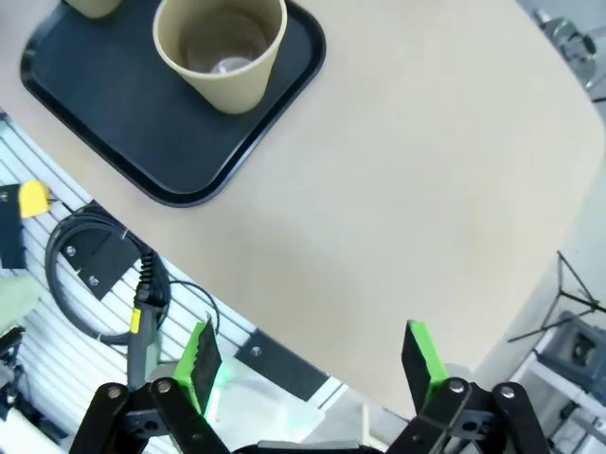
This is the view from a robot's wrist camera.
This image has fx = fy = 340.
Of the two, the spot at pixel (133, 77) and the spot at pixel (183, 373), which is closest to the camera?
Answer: spot at pixel (183, 373)
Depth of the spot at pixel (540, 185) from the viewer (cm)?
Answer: 40.8
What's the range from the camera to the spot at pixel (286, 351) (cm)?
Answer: 51.6
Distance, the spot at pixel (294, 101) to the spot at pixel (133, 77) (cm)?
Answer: 18.4
